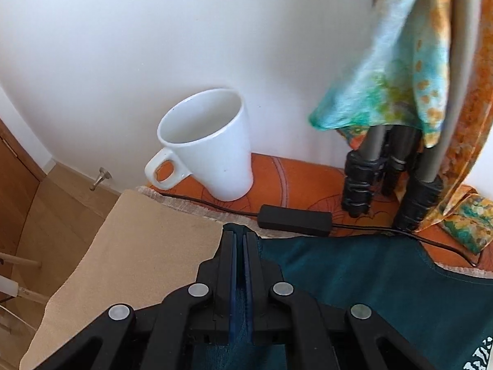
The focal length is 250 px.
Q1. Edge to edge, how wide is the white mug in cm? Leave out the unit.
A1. 8.8

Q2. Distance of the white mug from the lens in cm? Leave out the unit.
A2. 19.9

